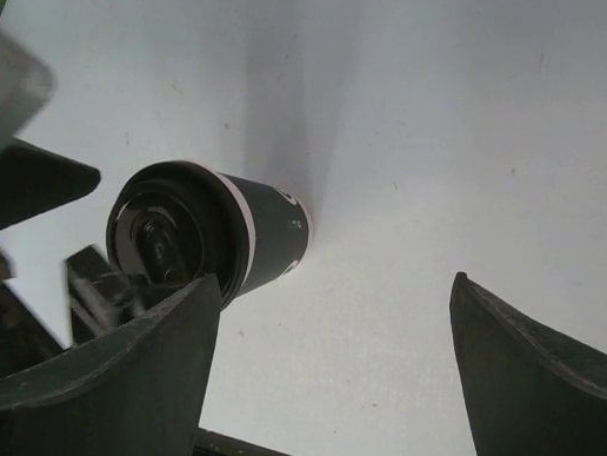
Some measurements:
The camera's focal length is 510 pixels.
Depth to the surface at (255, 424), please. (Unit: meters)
0.402 m, roughly.
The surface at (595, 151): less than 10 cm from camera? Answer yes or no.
no
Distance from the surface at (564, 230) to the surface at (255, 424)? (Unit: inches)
Close to 10.6 in.
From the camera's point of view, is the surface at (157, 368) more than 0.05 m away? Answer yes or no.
yes
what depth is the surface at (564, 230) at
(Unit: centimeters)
It's about 29.2 cm away.
